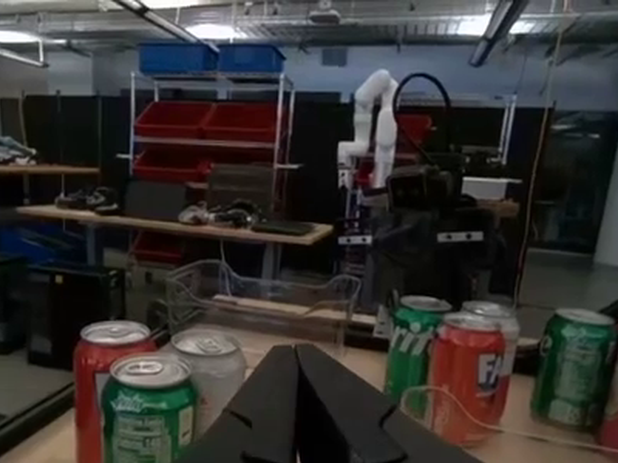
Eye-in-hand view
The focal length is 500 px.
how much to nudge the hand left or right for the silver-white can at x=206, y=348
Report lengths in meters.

0.039m to the left

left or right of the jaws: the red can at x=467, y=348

right

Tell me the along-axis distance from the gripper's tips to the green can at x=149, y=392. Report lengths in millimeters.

167mm

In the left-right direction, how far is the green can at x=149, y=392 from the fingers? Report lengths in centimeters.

6.8cm to the left

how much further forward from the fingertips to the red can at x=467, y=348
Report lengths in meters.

0.321m

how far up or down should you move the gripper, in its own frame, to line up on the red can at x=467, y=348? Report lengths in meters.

0.161m down

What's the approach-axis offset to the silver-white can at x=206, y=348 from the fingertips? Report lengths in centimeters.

24.4cm

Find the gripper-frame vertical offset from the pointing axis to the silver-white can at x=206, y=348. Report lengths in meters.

0.121m down

